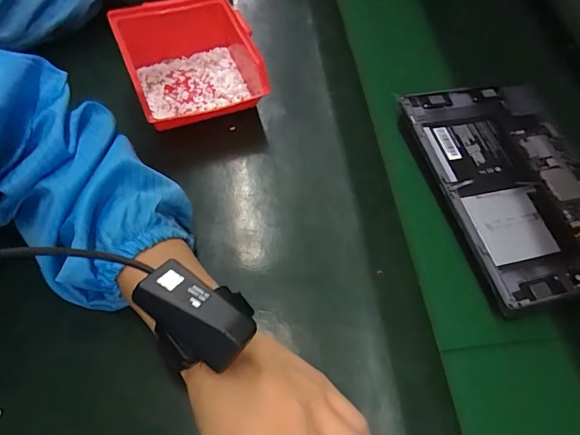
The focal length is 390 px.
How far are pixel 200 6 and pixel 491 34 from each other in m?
0.86

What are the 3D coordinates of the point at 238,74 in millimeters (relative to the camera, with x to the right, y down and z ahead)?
(-57, -160, 460)

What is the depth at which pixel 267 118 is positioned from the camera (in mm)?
436

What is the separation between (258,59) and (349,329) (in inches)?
10.50

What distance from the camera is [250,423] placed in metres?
0.21

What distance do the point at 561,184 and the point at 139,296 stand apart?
16.07 inches

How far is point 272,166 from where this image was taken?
39.5 cm

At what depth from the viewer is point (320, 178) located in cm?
39.1

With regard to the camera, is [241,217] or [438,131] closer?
[241,217]

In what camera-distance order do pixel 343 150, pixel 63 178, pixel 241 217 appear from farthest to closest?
1. pixel 343 150
2. pixel 241 217
3. pixel 63 178

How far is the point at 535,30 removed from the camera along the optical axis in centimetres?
97.9

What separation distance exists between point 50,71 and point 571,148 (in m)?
0.50

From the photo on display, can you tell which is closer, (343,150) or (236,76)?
(343,150)

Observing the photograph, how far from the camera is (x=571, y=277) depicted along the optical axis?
33.4cm

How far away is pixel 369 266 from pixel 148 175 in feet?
0.65

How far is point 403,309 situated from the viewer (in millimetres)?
319

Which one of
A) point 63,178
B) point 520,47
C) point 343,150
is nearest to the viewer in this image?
point 63,178

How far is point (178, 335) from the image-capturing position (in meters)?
0.23

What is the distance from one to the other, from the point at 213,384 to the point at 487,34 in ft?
3.58

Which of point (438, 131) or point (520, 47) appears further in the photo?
point (520, 47)

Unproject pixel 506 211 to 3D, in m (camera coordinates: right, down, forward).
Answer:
(0.210, -0.005, 0.369)

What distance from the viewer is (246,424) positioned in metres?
0.21

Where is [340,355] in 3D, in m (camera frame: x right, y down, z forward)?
(0.040, 0.110, 0.307)
